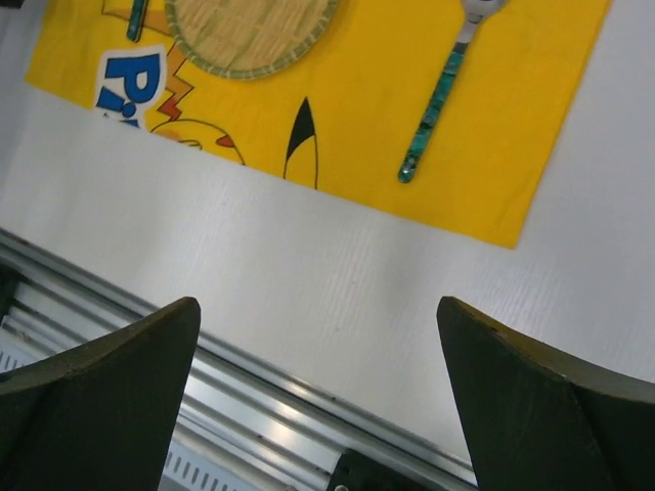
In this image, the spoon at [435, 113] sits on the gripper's right.
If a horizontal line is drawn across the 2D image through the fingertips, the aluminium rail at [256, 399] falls below it.
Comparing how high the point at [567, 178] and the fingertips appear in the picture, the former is higher.
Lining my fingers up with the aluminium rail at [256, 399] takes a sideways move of 2.6 in left.
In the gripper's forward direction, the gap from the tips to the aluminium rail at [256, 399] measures 2.2 in.
